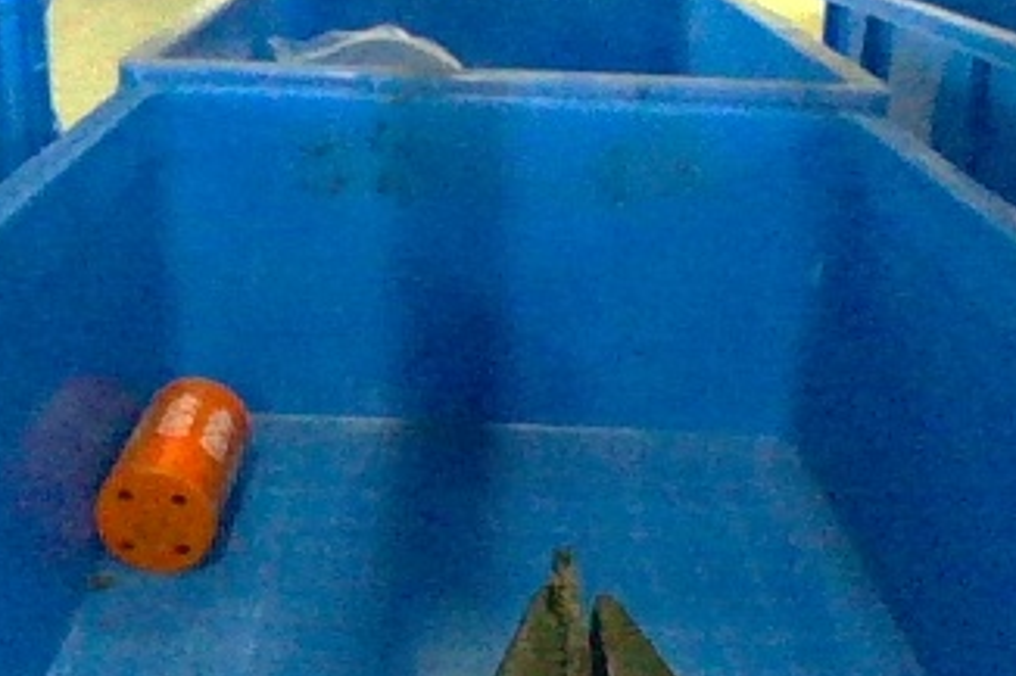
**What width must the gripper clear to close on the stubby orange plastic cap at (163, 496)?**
42 millimeters

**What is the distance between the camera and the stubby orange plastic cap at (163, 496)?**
454 millimeters

